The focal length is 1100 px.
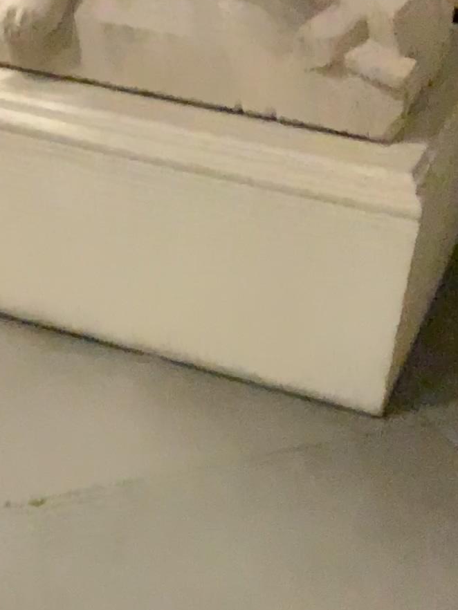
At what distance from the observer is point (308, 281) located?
2100 mm

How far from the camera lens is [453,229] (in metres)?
2.52

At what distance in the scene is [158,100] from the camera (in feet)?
7.17

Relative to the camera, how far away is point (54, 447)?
1971 millimetres

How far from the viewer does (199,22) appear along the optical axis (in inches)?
83.2

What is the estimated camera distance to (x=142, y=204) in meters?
2.16

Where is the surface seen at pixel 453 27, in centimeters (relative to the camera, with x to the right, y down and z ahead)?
(54, -67, 271)

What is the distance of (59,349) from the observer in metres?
2.29

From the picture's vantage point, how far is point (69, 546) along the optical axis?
174 cm

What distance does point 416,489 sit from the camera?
1.97 metres

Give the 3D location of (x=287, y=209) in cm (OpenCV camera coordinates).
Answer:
(11, -18, 206)
